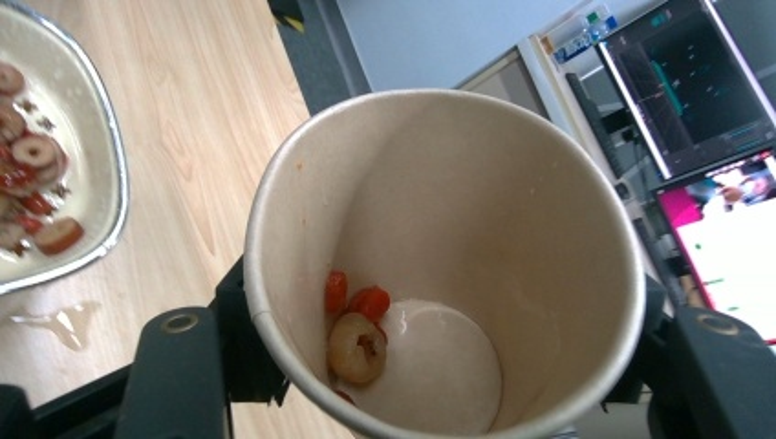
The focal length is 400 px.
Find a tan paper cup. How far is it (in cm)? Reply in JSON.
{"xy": [432, 194], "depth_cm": 12.8}
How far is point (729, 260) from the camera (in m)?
1.372
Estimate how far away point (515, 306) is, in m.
0.124
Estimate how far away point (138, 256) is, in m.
0.305
